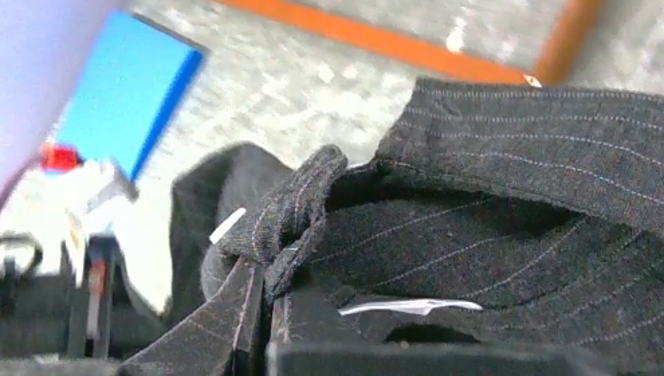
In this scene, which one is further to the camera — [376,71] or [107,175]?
[376,71]

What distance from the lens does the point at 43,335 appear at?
34.1cm

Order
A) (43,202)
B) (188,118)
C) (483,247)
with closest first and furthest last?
(483,247) < (188,118) < (43,202)

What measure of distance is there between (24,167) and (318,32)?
458 millimetres

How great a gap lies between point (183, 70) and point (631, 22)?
0.426 meters

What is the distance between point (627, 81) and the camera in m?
0.429

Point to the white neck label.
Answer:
(407, 306)

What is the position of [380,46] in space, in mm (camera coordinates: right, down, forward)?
(41, -123, 507)

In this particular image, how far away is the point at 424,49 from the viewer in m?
0.487

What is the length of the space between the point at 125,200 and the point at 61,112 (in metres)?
0.453

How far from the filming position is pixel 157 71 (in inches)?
25.17

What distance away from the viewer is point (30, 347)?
33.7 cm

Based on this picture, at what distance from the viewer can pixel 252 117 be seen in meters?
0.583

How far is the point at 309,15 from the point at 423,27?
111 mm

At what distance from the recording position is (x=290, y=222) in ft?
0.421

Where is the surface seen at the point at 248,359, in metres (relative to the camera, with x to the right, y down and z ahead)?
(-0.012, 0.024, 0.080)

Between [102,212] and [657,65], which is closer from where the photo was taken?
[102,212]

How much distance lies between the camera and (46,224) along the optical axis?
695 mm
